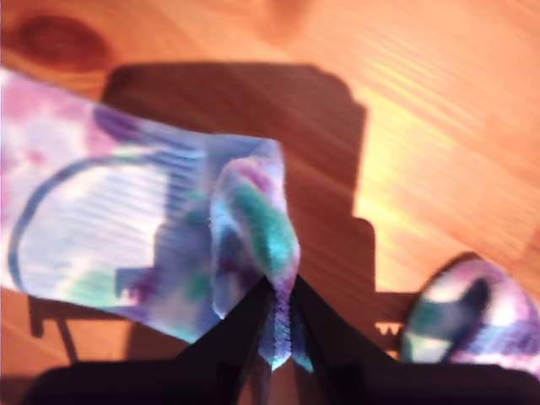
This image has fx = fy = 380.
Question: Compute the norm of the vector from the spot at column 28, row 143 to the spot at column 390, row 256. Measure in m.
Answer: Somewhere around 0.136 metres.

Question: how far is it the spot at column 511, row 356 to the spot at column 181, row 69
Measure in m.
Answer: It's about 0.149 metres.

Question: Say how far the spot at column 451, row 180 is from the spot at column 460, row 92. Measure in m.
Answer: It comes to 0.032 metres.

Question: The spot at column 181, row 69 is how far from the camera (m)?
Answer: 0.141 metres.

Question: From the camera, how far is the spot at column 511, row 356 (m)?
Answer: Estimated at 0.125 metres.

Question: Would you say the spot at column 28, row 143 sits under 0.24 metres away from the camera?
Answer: Yes

